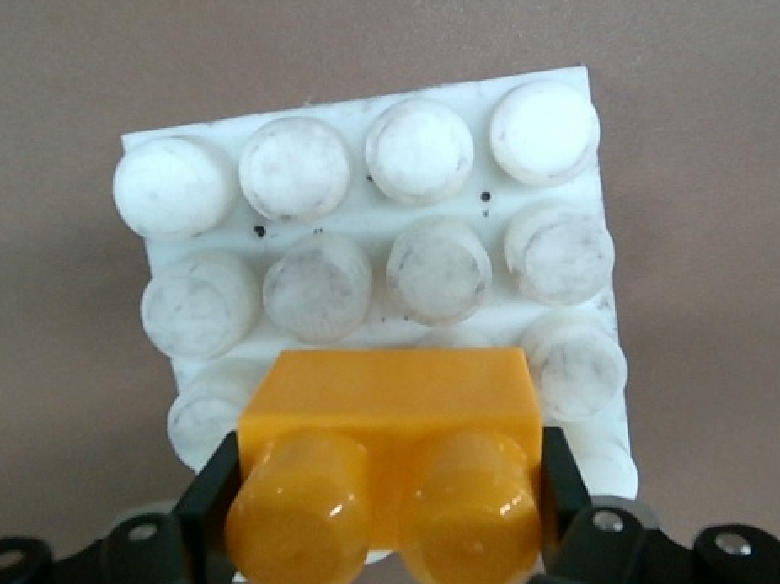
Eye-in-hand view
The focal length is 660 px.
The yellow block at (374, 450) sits 0.13 m from the camera.
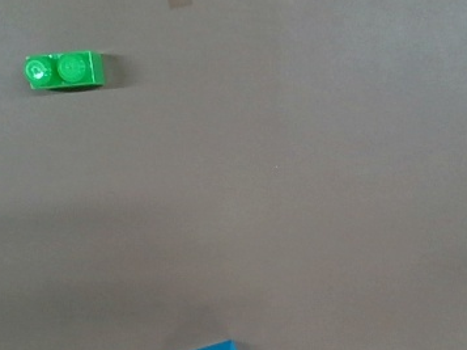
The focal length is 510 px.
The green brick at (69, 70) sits 0.48 m from the camera.
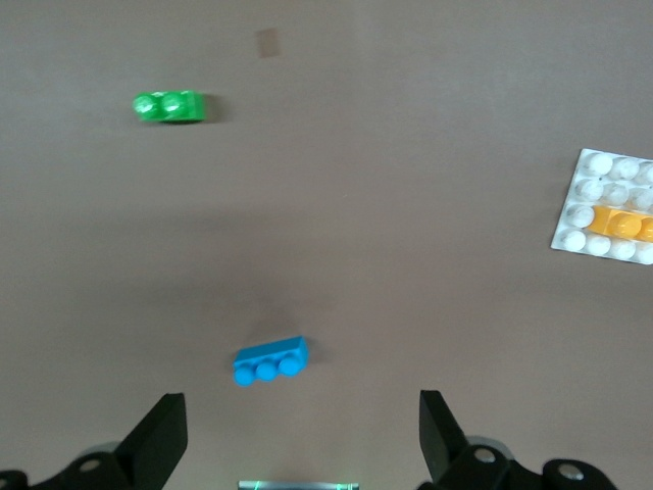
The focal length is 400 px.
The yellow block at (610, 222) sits 0.48 m from the camera.
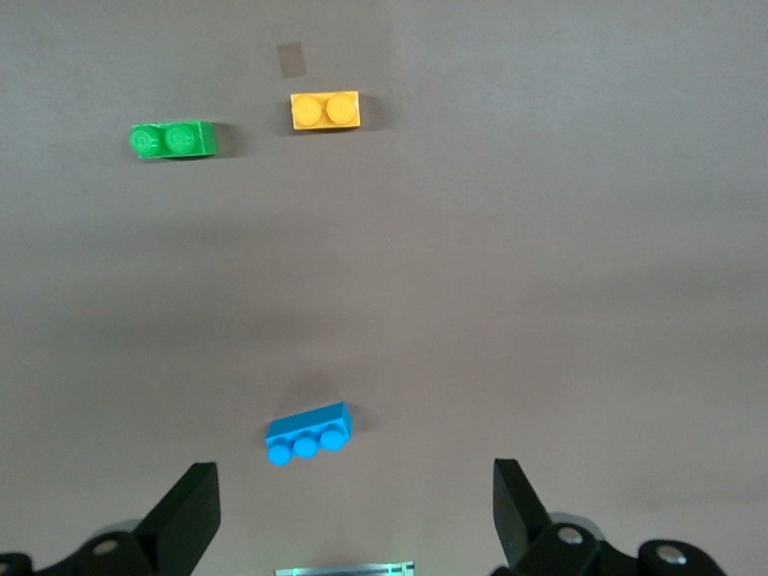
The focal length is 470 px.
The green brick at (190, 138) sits 0.42 m from the camera.
